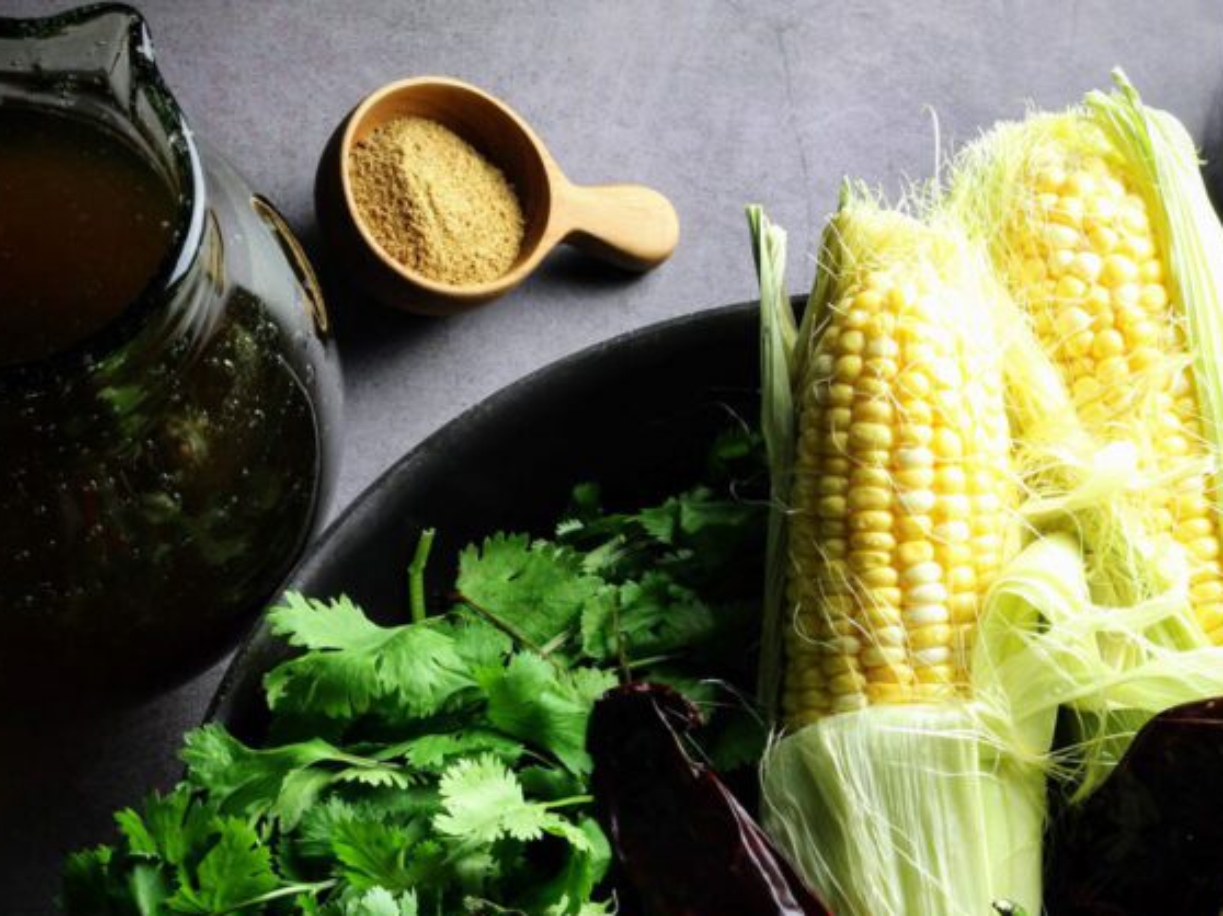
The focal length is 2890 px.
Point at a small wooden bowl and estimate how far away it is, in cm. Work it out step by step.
Location: (522, 165)
Edge pixels: (325, 169), (680, 231)
Size in the image = sqrt((680 - 325)^2 + (231 - 169)^2) = 360 px
Real size: about 9.6 cm
Depth = focal length * real size / size in the image = 2890 * 9.6 / 360 = 77.1 cm
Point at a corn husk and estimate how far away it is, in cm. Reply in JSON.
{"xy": [1149, 562], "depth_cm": 69.2}
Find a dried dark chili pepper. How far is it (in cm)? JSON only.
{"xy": [722, 882], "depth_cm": 65.7}
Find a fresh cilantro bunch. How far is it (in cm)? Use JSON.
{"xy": [408, 831], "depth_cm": 64.4}
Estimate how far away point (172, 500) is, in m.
0.634
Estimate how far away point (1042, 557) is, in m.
0.679
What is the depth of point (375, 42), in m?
0.807
